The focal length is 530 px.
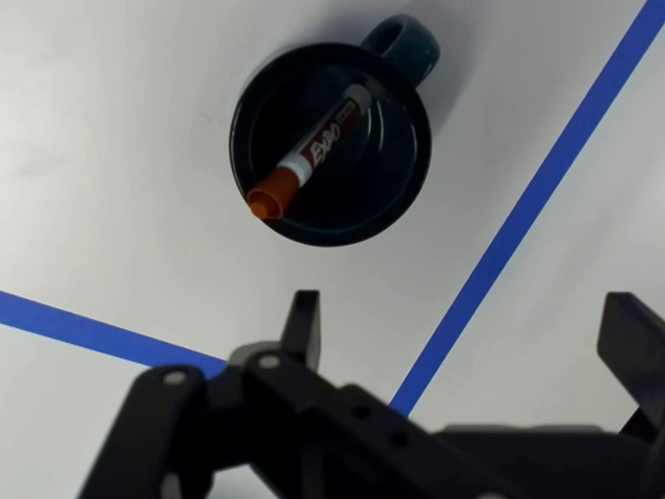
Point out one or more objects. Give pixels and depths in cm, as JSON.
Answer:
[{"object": "mug", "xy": [356, 172], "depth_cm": 34.0}, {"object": "marker", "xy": [316, 147], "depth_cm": 27.7}]

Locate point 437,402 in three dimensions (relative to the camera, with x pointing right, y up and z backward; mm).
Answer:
(93, -136, -461)

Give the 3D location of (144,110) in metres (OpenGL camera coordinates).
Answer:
(-0.112, 0.083, -0.322)

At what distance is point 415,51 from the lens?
26.8cm

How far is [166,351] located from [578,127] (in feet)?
1.133

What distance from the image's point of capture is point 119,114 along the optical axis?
320 millimetres

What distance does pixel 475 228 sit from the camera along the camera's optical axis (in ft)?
1.304

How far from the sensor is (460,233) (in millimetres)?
397

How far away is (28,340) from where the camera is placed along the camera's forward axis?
366mm

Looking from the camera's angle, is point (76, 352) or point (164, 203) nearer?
point (164, 203)

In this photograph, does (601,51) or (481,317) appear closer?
(601,51)

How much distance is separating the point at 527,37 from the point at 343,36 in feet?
0.414

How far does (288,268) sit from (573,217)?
23.0 centimetres

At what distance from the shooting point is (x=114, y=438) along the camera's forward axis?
0.305ft

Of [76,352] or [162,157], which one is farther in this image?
[76,352]

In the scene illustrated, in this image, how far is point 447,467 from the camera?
0.075m

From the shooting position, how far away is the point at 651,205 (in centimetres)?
42.2

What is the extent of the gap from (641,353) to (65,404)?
385 mm
